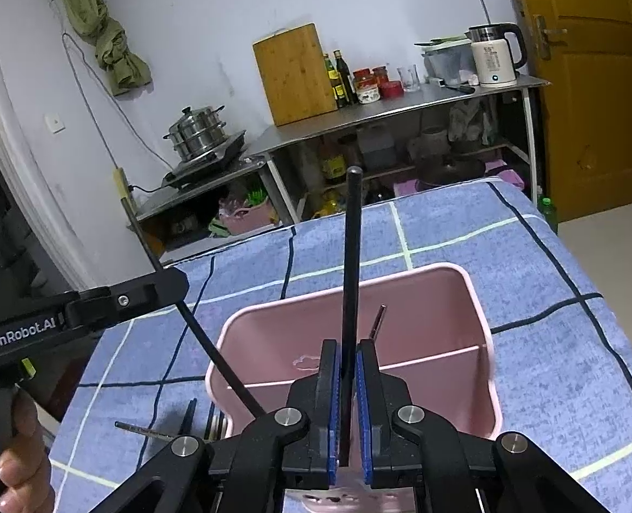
<question>From the camera, how far is the point at (x=458, y=233)?</question>
<answer>40.8 centimeters</answer>
<question>The point at (x=435, y=8) from the point at (x=458, y=233), distance?</question>
<answer>135.3 centimeters</answer>
<question>The point at (x=261, y=451) is how far from the camera?</question>
<answer>6.5 centimeters</answer>
<question>What depth would a depth sensor at the camera report for the point at (x=435, y=228)?</question>
<answer>43.7 centimeters</answer>
<question>hey which is further back, the point at (x=435, y=8) or the point at (x=601, y=426)</question>
<answer>the point at (x=435, y=8)</answer>
